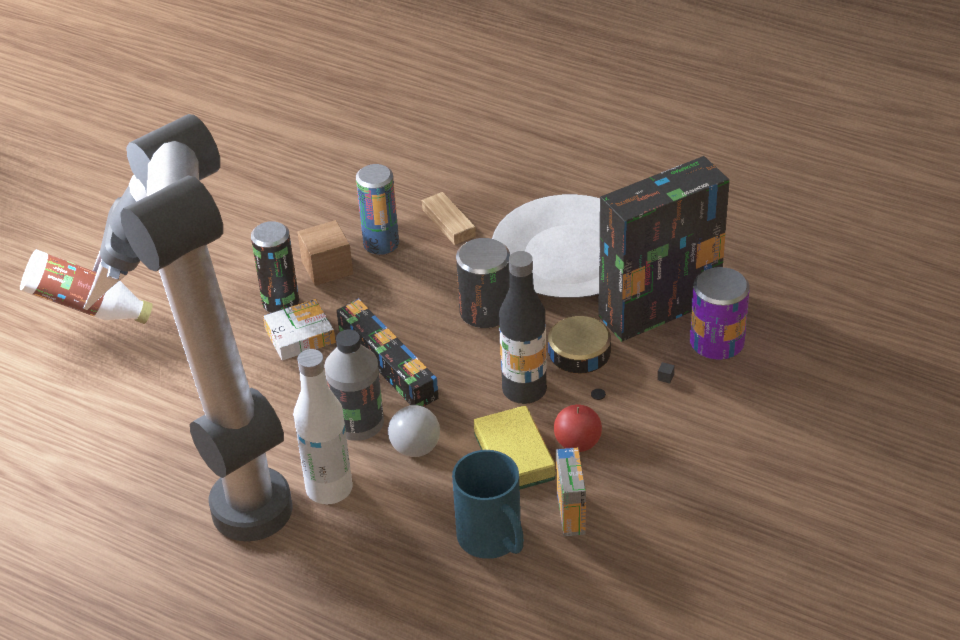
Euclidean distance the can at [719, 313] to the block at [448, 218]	1.6 ft
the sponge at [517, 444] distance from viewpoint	7.3 ft
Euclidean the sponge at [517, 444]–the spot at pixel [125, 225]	1.9 ft
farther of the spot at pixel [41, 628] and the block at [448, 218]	the block at [448, 218]
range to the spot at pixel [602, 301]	7.9 ft
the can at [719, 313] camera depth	7.6 ft
